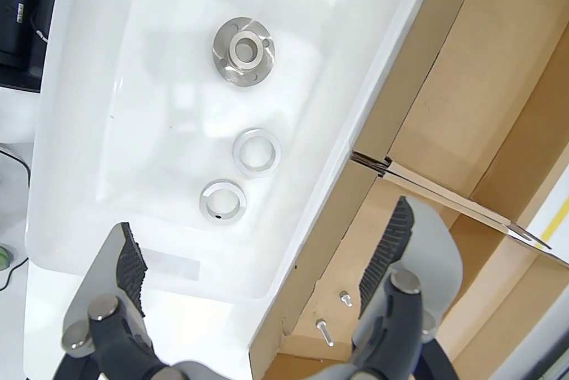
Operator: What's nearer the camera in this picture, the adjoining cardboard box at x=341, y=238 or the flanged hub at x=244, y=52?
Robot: The flanged hub is in front.
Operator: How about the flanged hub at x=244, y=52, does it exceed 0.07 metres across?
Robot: no
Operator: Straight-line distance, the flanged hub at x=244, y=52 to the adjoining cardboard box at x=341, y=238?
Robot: The distance is about 194 millimetres.
